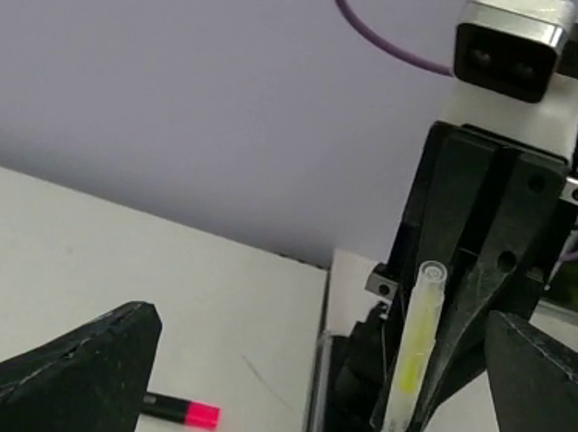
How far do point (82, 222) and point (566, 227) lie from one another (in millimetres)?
707

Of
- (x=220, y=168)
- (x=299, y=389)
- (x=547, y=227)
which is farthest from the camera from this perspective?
(x=220, y=168)

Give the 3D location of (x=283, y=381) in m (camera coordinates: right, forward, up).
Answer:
(-0.006, 0.709, -0.196)

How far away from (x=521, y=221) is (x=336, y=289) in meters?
0.638

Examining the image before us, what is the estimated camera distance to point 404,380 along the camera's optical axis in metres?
0.198

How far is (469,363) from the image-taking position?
25.0 centimetres

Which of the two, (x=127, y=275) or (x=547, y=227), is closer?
(x=547, y=227)

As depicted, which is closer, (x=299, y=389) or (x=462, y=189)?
(x=462, y=189)

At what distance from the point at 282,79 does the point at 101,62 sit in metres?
0.240

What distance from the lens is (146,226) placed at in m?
0.874

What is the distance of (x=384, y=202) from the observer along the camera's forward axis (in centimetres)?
89.0

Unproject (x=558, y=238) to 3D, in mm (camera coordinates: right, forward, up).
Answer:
(120, 260, -10)

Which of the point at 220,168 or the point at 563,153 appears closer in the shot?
the point at 563,153

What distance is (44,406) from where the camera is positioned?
0.324ft

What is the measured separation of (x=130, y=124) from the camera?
2.875 ft

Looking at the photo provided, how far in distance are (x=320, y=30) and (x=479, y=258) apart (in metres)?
0.589

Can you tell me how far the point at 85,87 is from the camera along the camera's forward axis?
2.810ft

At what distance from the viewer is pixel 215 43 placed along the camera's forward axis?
2.626 ft

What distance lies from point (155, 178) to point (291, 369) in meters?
0.365

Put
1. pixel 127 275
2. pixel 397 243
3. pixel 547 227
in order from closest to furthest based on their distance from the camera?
pixel 547 227 < pixel 397 243 < pixel 127 275

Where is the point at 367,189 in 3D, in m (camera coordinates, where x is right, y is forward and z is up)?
(0.114, 0.881, 0.039)

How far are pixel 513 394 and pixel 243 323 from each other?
26.29 inches

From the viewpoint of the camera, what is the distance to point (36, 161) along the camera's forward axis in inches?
36.60
